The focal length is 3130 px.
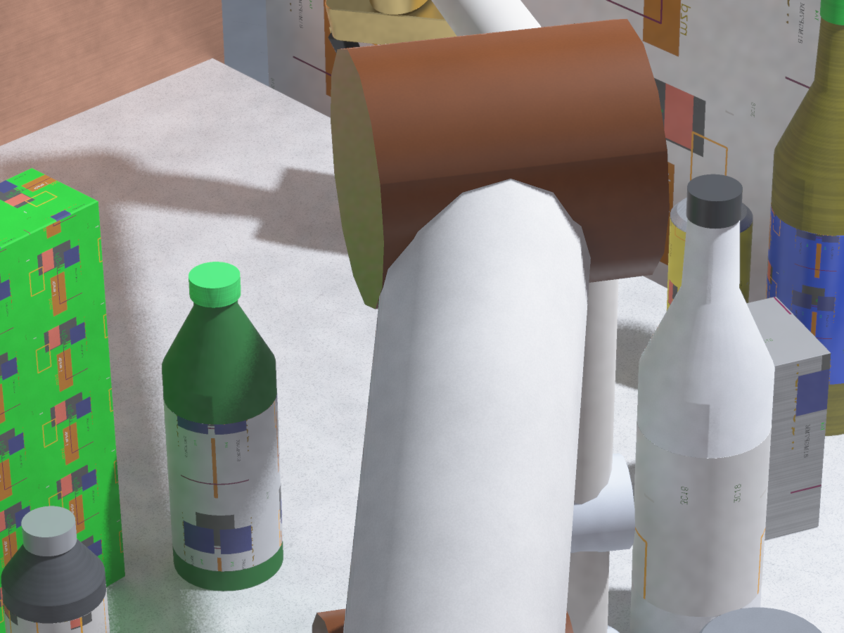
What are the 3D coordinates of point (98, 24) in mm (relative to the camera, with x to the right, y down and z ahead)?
(-247, -223, 2393)

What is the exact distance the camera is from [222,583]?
1886 millimetres

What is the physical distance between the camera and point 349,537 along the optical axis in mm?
1936

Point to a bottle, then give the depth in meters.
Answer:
(53,579), 1.741 meters

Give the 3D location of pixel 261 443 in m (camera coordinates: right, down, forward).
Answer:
(-0.095, 0.075, 1.846)

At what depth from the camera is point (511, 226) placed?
1193mm

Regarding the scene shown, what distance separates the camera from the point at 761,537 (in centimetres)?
179.5

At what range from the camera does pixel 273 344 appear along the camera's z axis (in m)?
2.128

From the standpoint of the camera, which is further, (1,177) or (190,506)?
(1,177)

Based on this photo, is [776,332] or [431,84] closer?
[431,84]

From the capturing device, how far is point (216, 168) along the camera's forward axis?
7.671 ft

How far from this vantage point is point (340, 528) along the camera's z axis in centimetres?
194.4

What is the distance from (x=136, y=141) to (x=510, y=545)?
1289 millimetres

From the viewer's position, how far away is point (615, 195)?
1.215m

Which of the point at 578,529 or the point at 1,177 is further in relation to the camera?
the point at 1,177

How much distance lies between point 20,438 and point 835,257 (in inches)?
20.71

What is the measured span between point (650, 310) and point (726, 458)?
1.401 ft

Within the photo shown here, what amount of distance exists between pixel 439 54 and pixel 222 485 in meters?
0.670
